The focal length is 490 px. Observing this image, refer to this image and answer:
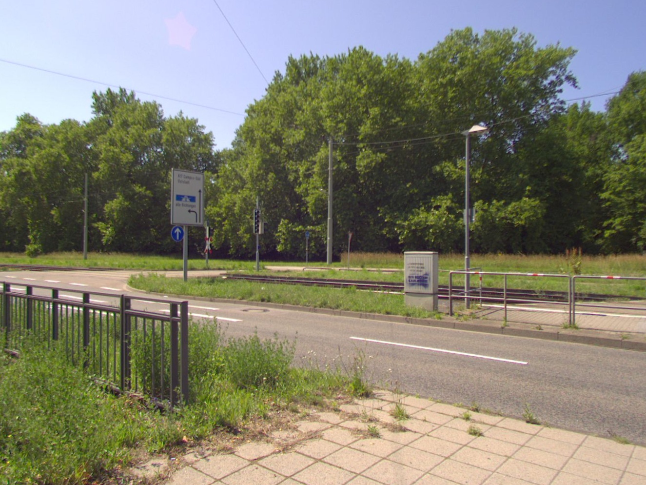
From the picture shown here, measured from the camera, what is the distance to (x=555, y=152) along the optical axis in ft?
157

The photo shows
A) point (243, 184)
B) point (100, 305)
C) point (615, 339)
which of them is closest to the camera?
point (615, 339)

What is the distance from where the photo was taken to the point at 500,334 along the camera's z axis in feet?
33.5

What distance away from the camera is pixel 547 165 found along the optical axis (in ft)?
163

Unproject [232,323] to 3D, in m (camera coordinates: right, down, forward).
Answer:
(-1.97, 1.71, 10.47)

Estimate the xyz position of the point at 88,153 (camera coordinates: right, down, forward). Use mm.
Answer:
(-36603, -13481, 73113)

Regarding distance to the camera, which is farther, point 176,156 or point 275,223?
point 176,156

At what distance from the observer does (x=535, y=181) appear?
152 feet

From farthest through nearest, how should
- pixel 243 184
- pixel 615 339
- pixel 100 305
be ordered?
1. pixel 243 184
2. pixel 100 305
3. pixel 615 339

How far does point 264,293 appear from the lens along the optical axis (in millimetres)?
15152

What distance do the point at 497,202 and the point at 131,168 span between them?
51.3 meters

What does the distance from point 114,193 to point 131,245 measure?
7826 millimetres

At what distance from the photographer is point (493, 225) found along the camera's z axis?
4309cm

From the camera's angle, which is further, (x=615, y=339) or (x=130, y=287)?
(x=130, y=287)

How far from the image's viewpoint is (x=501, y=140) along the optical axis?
47790 millimetres

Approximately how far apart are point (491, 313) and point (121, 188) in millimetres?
64826

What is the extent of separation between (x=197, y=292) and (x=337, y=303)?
19.3ft

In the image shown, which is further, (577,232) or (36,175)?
(36,175)

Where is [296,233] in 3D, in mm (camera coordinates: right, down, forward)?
(-2944, -881, 51848)

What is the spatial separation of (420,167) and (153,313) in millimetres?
41511

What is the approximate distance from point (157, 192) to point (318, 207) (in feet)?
100

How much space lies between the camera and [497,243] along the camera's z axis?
144 feet

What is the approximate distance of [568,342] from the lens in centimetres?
949
